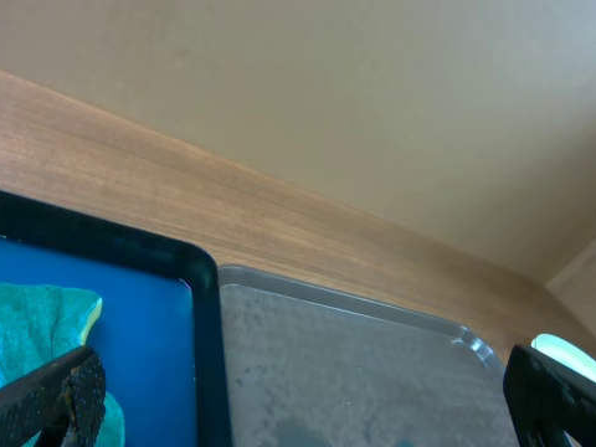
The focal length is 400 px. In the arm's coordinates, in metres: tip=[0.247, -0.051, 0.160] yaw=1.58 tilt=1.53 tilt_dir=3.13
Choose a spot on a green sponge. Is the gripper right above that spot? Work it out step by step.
Green sponge: pixel (26, 323)
Going straight down, the gripper lands: below the image
Offset right in the image ~ -0.093 m
Offset up in the image ~ 0.098 m
Image right, in the arm's axes = (cos(yaw), sin(yaw)) = (cos(1.58), sin(1.58)) = (-0.009, 1.000)
Image up, in the arm's axes = (-sin(yaw), cos(yaw)) = (-1.000, -0.009)
Move = offset right * image right + offset up * image up = -0.093 * (-0.009, 1.000) + 0.098 * (-1.000, -0.009) = (-0.097, -0.094) m
Target = tip + move = (0.247, -0.051) + (-0.097, -0.094) = (0.150, -0.145) m
Length of the move = sqrt((-0.097)**2 + (-0.094)**2) = 0.135 m
Lined up (within 0.02 m)? 0.135 >= 0.02, so no
